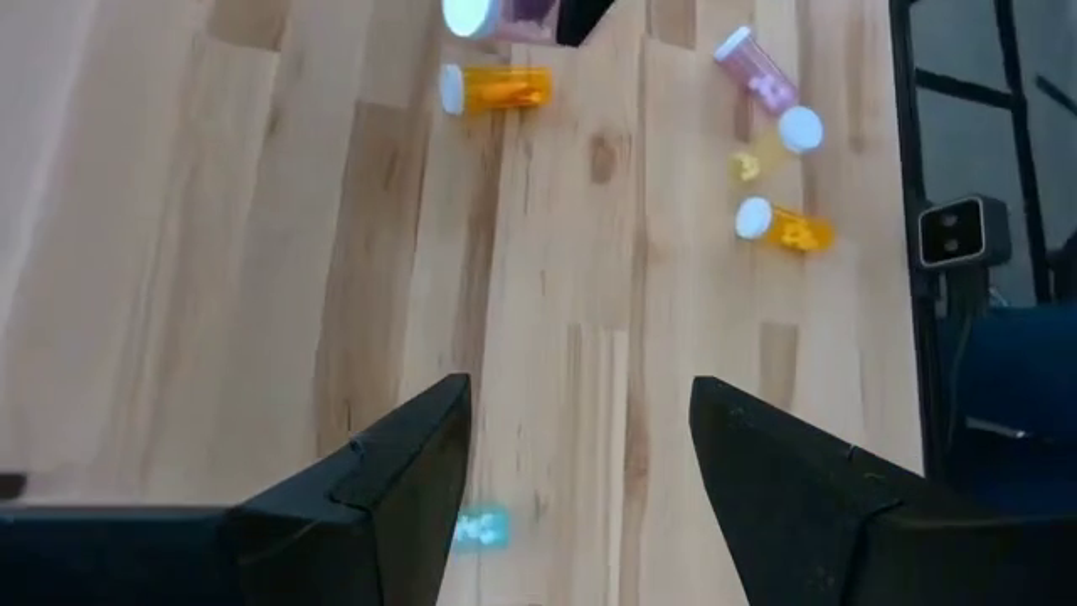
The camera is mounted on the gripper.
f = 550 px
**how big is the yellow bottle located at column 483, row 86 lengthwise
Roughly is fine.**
0.07 metres.

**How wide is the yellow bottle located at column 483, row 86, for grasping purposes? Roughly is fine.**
0.02 metres.

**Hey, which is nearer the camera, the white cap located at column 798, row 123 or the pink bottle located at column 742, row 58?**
The white cap.

